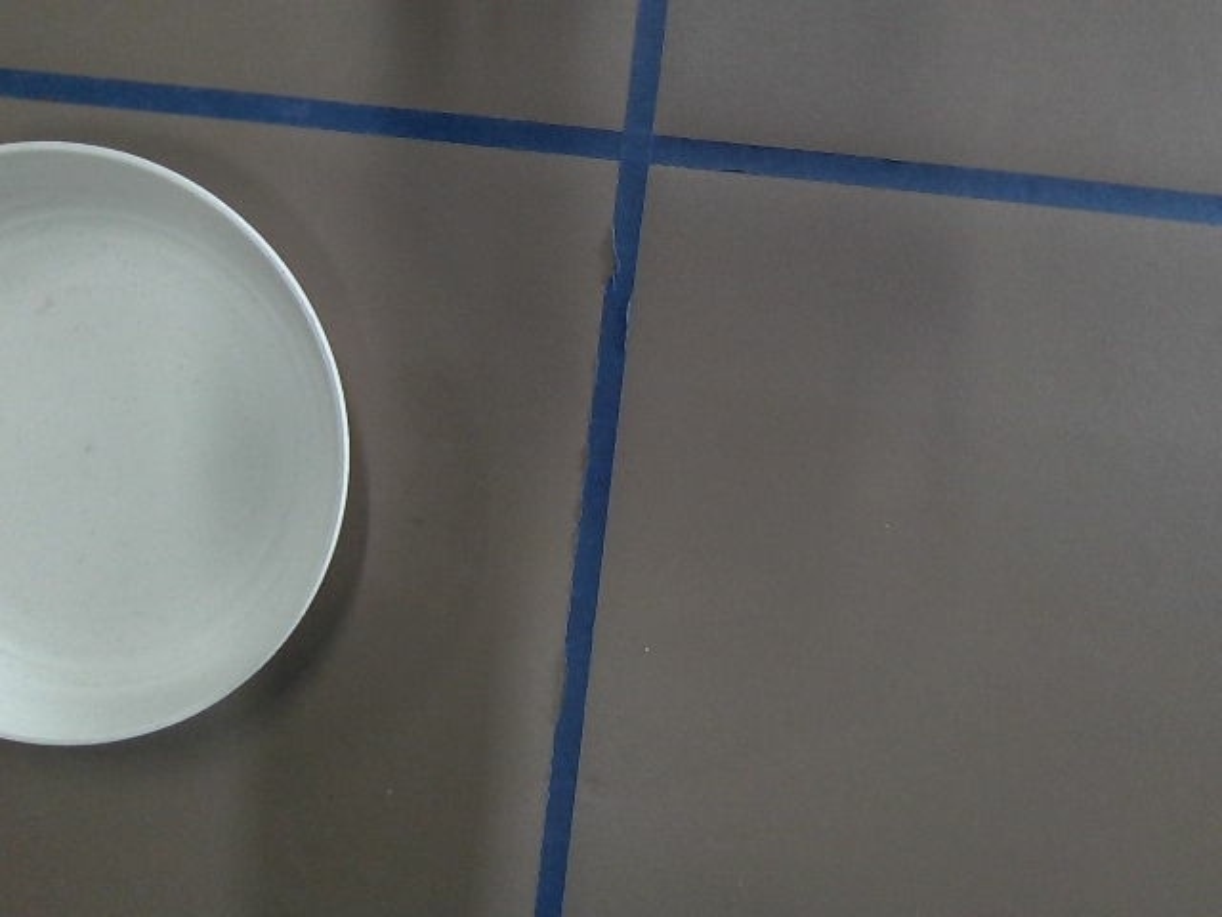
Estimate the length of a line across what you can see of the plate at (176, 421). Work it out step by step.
Real size ≈ 19.1 cm
Opposite edges: (174, 172), (174, 723)
Size in pixels = 723 − 172 = 551 px
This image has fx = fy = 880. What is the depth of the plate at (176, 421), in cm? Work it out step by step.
Depth = focal length × real size ÷ size in pixels = 880 × 19.1 ÷ 551 = 30.5 cm
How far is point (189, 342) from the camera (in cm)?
31.5
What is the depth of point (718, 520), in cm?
31.8
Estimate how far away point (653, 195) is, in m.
0.311
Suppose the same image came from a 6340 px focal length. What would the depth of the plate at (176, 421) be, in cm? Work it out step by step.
Depth = focal length × real size ÷ size in pixels = 6340 × 19.1 ÷ 551 = 219.8 cm
